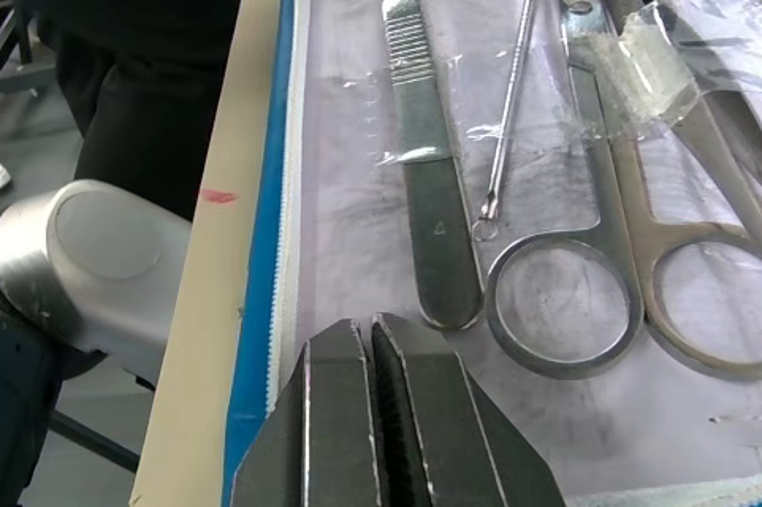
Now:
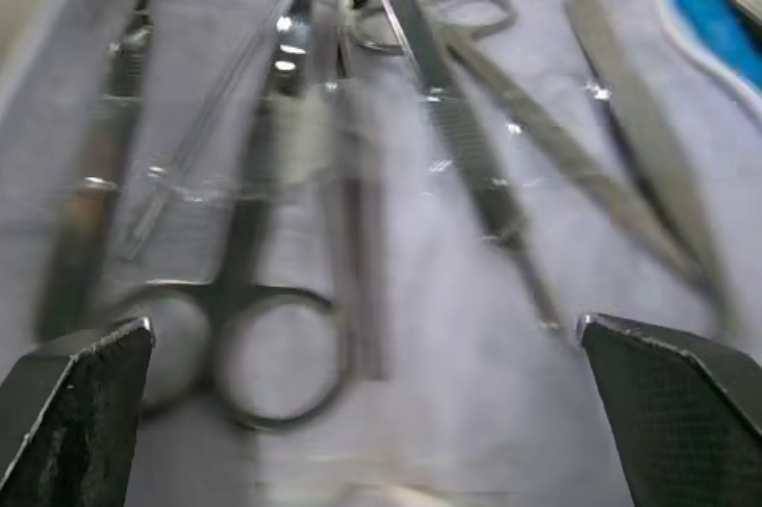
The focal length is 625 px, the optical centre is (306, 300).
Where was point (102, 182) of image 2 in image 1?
[434, 149]
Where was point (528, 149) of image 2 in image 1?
out of view
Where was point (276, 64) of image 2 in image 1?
[566, 1]
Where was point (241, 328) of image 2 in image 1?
[643, 278]
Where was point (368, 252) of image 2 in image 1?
out of view
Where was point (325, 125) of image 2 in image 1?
[657, 52]
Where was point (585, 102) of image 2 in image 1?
out of view
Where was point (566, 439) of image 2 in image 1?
out of view
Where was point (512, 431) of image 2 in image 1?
out of view
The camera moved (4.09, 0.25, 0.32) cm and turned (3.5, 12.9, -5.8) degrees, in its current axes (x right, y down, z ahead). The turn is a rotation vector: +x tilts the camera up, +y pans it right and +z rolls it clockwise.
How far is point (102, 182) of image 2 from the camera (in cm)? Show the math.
Same point in image 1: (434, 149)
Lens distortion: small
With the camera's turn undone = (434, 149) rotated by (-3.5, -12.9, 5.8) degrees = (303, 198)
Parallax in x = 303 − 102 = 201 px
Pixels from centre = 303 − 306 = -3 px
Depth = (focal length × move right − pixels from centre × move ahead) / parallax = (625 × 4.09 − (-3) × 0.32) / 201 = (2556.25 − (-0.96)) / 201 = 2557.21 / 201 = 12.7 cm
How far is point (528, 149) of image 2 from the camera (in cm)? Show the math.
Same point in image 1: out of view, so can't triangulate
Depth ≈ 12.5 cm
